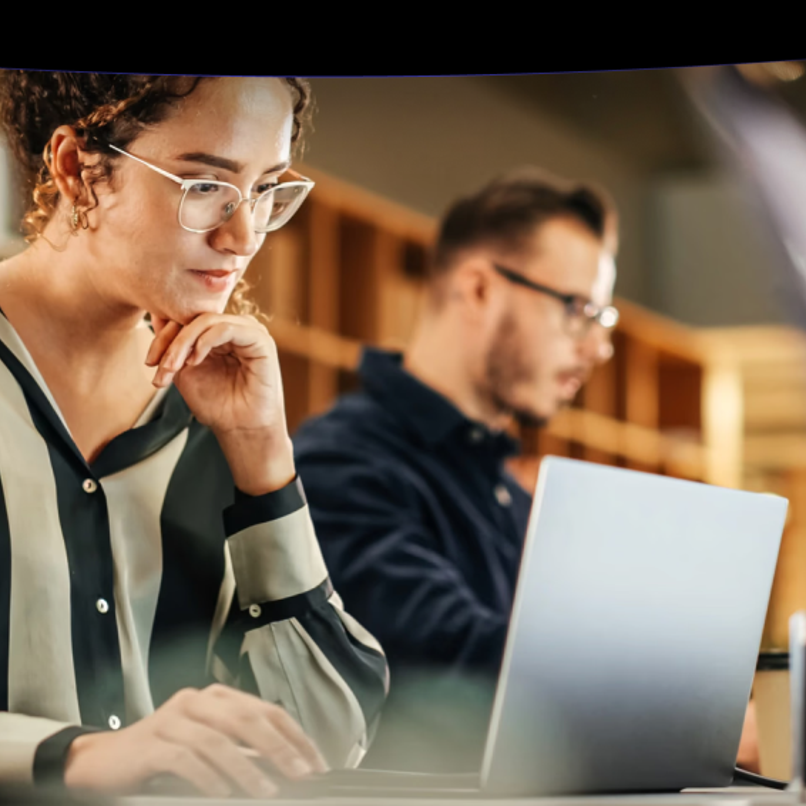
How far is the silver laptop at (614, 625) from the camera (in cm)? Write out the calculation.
Opposite edges: (665, 476), (606, 792)
True size ≈ 28.0 cm
Size in pixels = √((665 - 606)² + (792 - 476)²) = 321 px
Focal length ≈ 1480 px
Depth = focal length × true size / size in pixels = 1480 × 28.0 / 321 = 129.1 cm
